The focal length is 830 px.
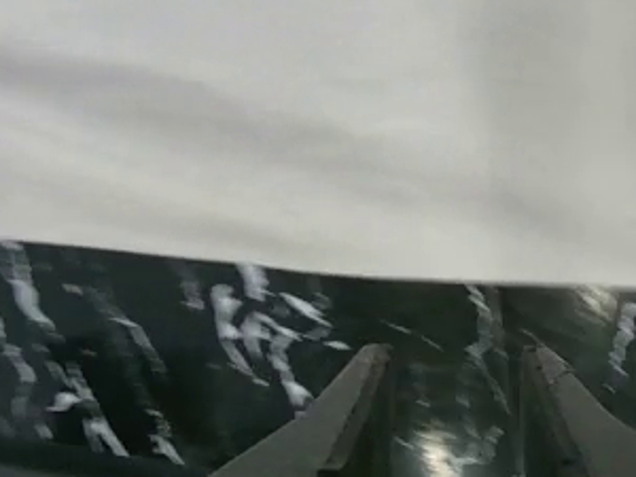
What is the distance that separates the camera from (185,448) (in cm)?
34.8

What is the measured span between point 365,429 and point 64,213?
23.3 cm

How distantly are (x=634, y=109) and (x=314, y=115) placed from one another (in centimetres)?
9.1

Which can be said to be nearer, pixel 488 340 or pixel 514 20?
pixel 514 20

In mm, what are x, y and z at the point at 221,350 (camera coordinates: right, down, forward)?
(-34, 41, 309)

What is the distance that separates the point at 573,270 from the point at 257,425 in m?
0.150

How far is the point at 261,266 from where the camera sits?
10.89 inches

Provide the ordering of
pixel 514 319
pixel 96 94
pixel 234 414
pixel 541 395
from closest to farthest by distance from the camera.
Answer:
pixel 541 395 → pixel 514 319 → pixel 96 94 → pixel 234 414

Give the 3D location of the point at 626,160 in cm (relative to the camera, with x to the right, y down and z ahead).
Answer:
(7.4, -1.9, 19.2)

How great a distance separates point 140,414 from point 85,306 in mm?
50

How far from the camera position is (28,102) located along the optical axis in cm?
30.1

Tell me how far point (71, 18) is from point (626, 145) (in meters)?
0.176

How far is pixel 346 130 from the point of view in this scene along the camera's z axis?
0.767 feet

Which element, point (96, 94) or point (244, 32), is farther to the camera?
point (96, 94)

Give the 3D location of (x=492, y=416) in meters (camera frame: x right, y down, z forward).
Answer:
(0.054, 0.055, 0.252)

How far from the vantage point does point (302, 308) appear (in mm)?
277

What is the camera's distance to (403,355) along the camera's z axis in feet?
0.857

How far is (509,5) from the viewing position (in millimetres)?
192

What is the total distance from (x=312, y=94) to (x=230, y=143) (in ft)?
0.122

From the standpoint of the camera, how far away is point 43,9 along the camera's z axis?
0.912 ft

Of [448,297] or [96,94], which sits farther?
[96,94]

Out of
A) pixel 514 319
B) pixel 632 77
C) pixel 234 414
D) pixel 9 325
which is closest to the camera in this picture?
pixel 632 77

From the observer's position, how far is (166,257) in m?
0.304
